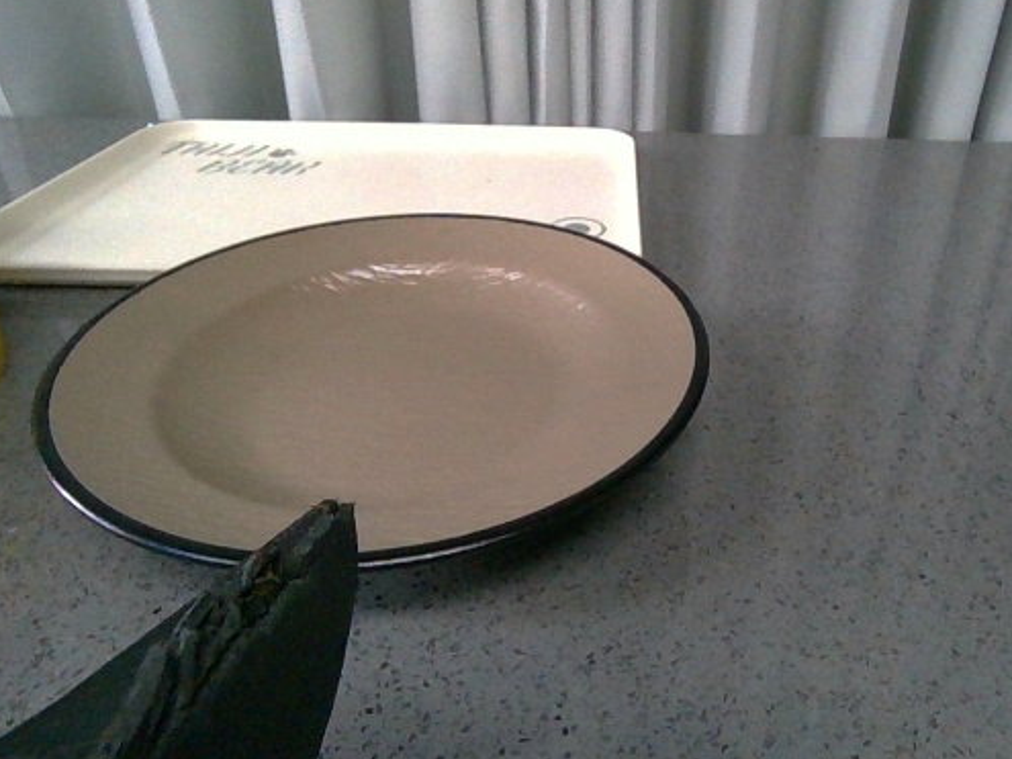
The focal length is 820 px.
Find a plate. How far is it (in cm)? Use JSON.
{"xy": [454, 375], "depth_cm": 33.4}
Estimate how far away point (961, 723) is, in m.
0.218
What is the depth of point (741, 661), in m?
0.234
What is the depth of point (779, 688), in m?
0.227
